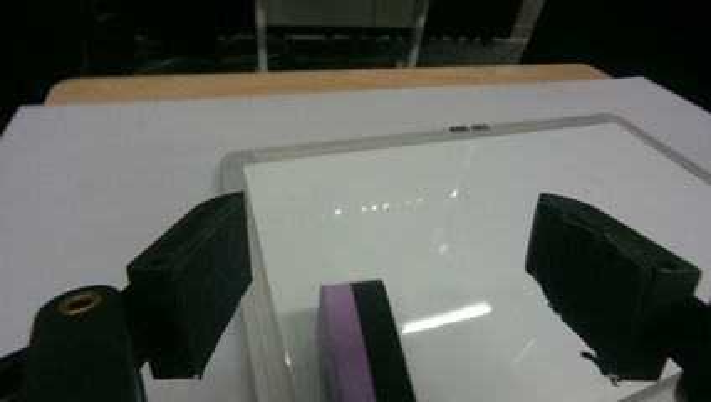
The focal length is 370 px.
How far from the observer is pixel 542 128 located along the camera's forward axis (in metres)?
0.388

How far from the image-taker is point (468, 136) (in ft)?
1.171

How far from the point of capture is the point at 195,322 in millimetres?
69

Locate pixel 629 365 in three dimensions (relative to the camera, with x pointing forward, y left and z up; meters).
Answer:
(0.070, -0.053, -0.032)

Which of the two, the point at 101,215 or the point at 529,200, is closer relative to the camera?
the point at 101,215

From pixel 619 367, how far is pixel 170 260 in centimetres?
8.8

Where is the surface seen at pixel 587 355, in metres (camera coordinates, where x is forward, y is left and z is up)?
(0.196, -0.126, -0.084)

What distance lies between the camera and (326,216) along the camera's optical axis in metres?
0.259

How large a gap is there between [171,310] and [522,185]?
12.05 inches

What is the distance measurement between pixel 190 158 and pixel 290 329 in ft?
0.586

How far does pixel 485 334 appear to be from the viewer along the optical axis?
0.209 metres

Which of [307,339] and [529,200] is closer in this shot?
[307,339]

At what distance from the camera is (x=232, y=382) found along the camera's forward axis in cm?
18.1

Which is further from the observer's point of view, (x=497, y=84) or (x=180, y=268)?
(x=497, y=84)

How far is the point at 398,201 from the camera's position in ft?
0.916

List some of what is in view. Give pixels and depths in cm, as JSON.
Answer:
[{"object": "purple-and-black eraser", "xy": [361, 344], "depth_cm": 14.2}]

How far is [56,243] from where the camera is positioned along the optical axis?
0.745 ft

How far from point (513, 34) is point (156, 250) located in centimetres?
310.7
